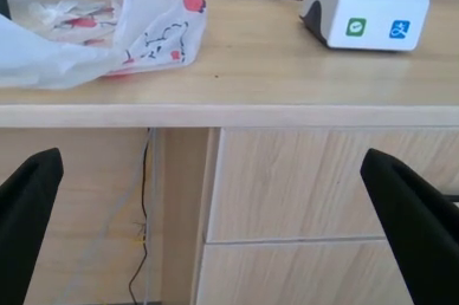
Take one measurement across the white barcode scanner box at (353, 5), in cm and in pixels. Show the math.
Physical size ~ 12.4 cm
Edge pixels: (303, 3), (427, 9)
Size in the image = sqrt((427 - 303)**2 + (9 - 3)**2) = 124 px
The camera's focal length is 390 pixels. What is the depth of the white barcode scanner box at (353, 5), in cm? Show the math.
Distance = focal length * physical size / size in the image = 390 * 12.4 / 124 = 39.0 cm
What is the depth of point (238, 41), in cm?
38.7
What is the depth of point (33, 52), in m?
0.223
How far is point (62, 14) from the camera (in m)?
0.390
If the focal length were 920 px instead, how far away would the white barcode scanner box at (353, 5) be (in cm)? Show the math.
Distance = focal length * physical size / size in the image = 920 * 12.4 / 124 = 92.0 cm
